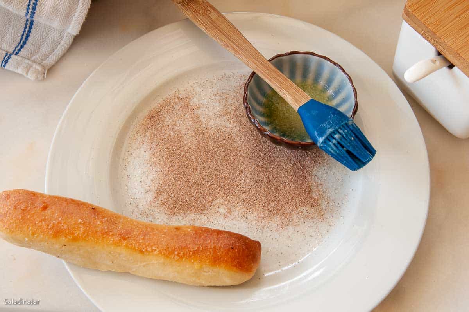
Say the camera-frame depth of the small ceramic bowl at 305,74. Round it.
roughly 50 cm
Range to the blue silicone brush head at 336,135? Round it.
roughly 44 cm
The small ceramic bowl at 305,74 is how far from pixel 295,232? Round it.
roughly 12 cm
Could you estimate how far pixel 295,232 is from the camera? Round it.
roughly 46 cm
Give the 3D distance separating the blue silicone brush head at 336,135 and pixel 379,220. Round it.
roughly 7 cm
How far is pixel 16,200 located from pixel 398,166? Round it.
roughly 26 cm
